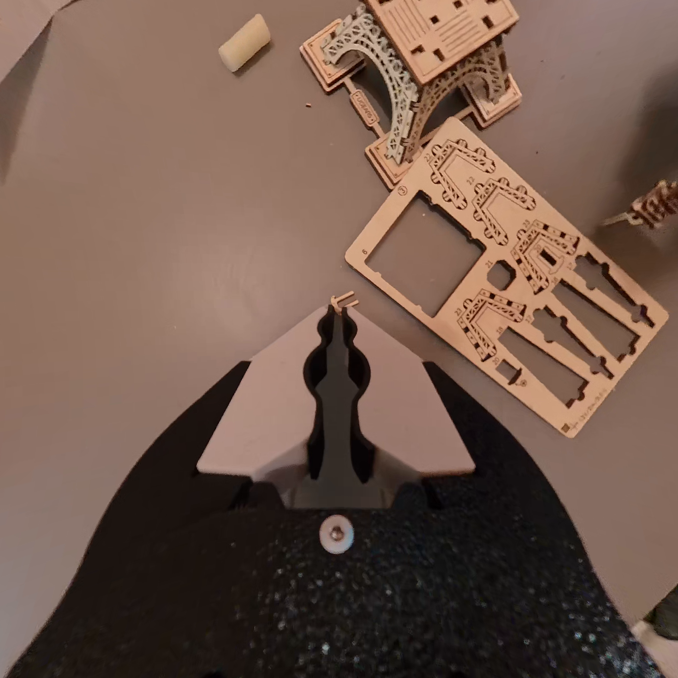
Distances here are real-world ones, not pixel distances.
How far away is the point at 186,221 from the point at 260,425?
0.416 feet

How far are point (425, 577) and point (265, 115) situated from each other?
19.2 centimetres

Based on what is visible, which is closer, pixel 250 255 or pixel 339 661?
pixel 339 661

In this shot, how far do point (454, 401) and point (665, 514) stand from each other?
0.204 metres

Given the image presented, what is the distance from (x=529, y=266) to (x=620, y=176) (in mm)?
74

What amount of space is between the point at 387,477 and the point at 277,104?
0.180 metres

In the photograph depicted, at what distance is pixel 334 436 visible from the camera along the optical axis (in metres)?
0.159

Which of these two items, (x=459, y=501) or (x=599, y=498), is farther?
(x=599, y=498)

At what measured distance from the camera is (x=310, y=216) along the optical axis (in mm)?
152

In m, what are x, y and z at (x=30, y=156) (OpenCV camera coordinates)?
(-0.155, -0.091, 0.143)

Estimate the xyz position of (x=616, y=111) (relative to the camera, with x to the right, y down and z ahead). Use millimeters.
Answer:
(152, -125, 156)

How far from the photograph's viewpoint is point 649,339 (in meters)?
0.161

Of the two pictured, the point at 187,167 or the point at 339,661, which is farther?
the point at 187,167

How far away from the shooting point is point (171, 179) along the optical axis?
14.7 centimetres

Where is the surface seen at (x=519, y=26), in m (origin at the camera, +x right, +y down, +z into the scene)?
(0.096, -0.166, 0.151)

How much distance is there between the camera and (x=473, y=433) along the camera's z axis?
0.073 meters

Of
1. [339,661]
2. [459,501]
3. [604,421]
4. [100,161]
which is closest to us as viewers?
[339,661]

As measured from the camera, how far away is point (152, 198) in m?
0.147

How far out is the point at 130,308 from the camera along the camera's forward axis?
0.492ft

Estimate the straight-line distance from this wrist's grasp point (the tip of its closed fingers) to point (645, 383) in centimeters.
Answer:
18.3

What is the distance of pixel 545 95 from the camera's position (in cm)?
15.3

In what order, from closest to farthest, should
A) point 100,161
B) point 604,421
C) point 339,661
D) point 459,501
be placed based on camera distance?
point 339,661 < point 459,501 < point 100,161 < point 604,421

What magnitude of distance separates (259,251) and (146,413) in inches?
4.20

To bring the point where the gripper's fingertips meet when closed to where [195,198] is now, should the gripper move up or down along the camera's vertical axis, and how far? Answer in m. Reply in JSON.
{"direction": "up", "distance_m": 0.059}

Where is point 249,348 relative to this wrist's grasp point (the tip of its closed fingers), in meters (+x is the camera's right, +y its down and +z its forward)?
(-0.049, 0.020, 0.002)

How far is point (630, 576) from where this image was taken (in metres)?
0.172

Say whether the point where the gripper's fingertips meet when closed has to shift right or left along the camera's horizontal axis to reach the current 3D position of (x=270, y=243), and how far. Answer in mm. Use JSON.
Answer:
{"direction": "left", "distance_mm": 37}
